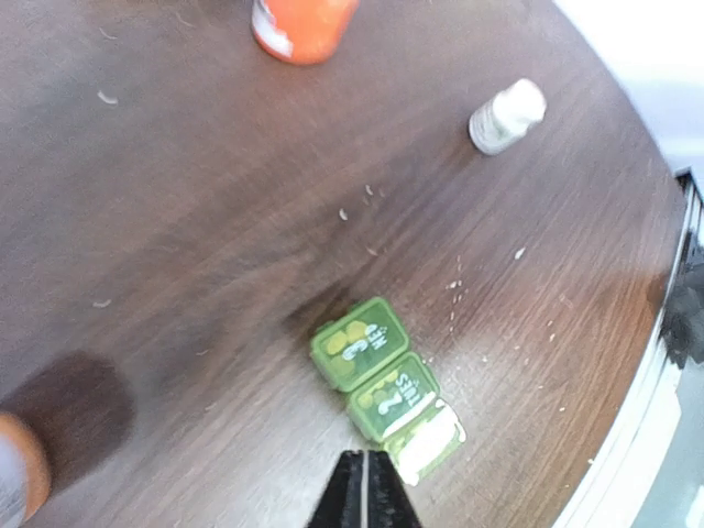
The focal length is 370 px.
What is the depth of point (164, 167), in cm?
16.5
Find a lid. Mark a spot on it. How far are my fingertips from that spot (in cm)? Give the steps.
Where the fingertips would meet: at (365, 467), depth: about 9.3 cm
Lid: at (360, 343), depth: about 16.0 cm
Ahead = object depth - fingertip depth = 16.0 - 9.3 = 6.7 cm
Right of the fingertips: about -0.2 cm
Down from the fingertips: about -2.3 cm
Distance = sqrt(ahead^2 + right^2 + down^2) = sqrt(6.7^2 + (-0.2)^2 + (-2.3)^2) = 7.1 cm
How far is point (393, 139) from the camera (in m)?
0.216
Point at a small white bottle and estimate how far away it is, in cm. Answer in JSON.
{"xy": [514, 110], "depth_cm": 20.1}
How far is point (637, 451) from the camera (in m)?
0.262
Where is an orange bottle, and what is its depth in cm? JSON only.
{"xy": [301, 32], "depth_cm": 17.4}
